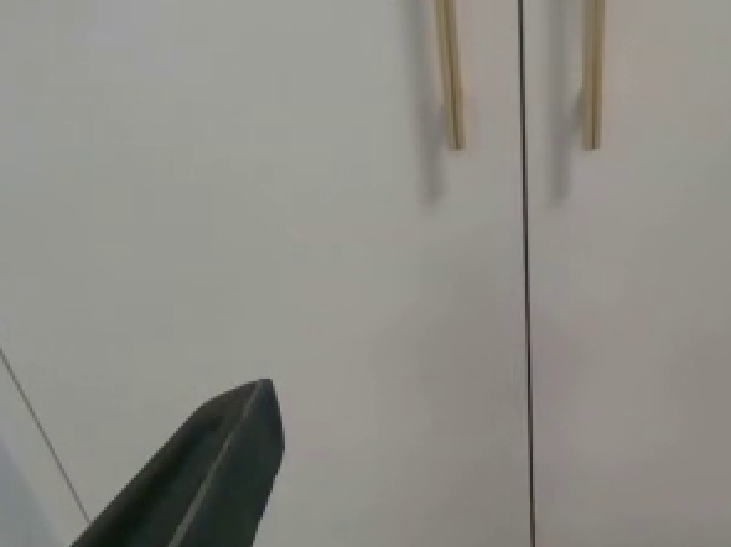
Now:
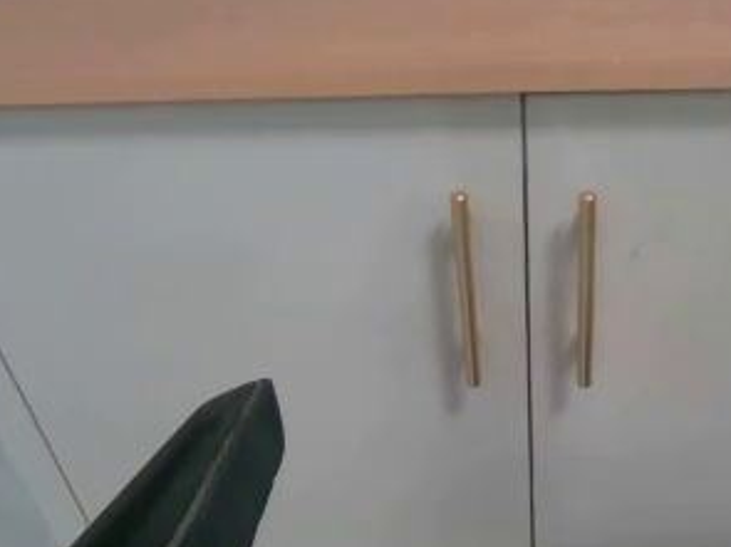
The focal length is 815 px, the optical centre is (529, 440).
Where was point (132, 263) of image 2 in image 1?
out of view
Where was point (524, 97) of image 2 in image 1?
out of view
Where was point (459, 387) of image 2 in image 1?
[440, 163]
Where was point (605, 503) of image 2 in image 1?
[615, 335]
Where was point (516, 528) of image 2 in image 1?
[510, 369]
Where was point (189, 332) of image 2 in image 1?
[112, 88]
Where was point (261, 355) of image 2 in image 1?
[200, 121]
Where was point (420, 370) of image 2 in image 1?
[392, 141]
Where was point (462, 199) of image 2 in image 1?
out of view
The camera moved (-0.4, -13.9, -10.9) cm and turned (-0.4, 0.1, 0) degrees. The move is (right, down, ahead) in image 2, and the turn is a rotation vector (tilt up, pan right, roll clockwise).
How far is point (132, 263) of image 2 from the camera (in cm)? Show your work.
Same point in image 1: out of view, so can't triangulate
Depth by eye ≈ 56.3 cm
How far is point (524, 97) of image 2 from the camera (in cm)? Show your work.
Same point in image 1: out of view, so can't triangulate
Depth by eye ≈ 48.7 cm
